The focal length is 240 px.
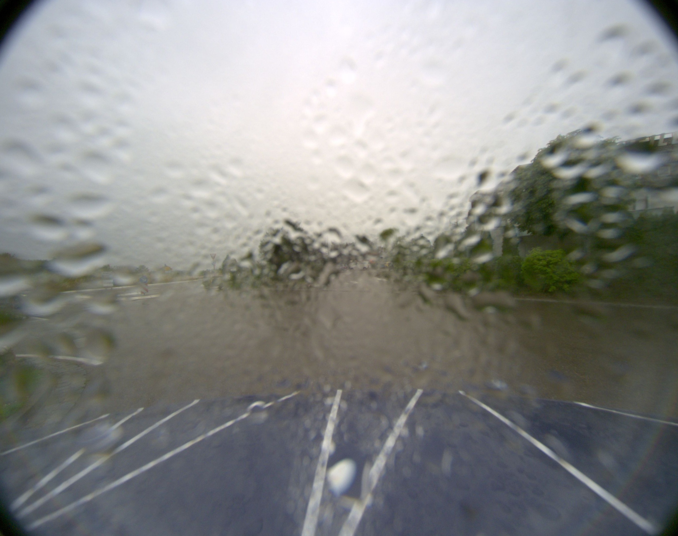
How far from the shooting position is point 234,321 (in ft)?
27.6

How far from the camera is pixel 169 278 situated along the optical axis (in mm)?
38907

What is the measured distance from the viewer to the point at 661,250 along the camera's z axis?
7234 mm

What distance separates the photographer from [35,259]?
37.2 metres

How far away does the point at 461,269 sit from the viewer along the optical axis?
445 inches

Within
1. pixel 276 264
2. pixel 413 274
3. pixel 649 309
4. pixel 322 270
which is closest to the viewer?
pixel 649 309

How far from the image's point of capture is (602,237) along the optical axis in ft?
26.4

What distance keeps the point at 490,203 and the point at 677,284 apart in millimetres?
22434

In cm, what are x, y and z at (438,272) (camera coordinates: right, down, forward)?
(506, 10, 1227)

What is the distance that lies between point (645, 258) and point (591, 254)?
47.2 inches

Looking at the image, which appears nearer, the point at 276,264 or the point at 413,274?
the point at 413,274

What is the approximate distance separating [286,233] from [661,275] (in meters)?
23.9

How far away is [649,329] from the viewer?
738 cm

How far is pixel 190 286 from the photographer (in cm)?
2833

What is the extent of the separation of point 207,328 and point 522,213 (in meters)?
15.7

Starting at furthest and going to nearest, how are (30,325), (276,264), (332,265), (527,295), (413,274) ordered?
(332,265)
(276,264)
(413,274)
(30,325)
(527,295)

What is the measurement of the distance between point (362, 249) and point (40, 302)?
48677 millimetres

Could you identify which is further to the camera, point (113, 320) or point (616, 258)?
point (113, 320)

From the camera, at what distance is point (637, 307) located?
7.43m

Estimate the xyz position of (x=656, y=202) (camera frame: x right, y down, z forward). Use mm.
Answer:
(28120, -6068, 21152)

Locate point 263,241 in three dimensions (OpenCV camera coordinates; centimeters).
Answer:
(-962, -367, 2977)

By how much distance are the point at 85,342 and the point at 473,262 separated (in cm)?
1505

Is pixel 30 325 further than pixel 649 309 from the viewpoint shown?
Yes
